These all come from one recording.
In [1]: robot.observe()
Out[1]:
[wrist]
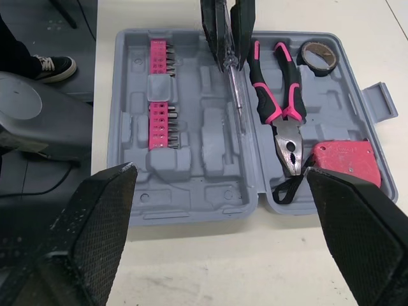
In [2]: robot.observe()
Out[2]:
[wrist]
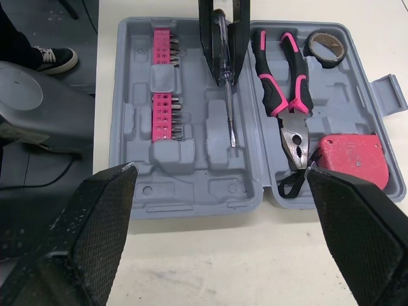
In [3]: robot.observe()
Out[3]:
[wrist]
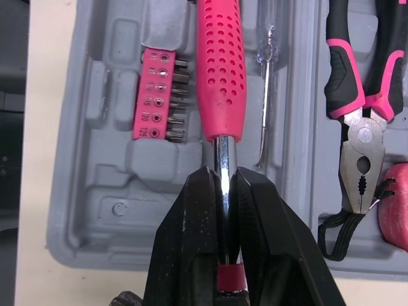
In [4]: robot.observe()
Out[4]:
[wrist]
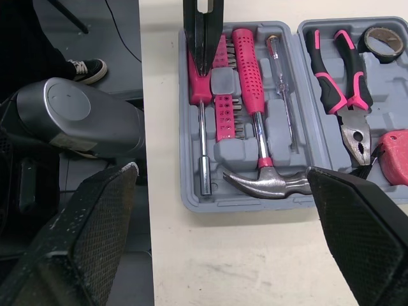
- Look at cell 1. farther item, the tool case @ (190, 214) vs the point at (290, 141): point at (290, 141)
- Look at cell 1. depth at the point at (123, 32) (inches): 9.8
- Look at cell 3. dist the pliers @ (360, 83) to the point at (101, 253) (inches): 6.2
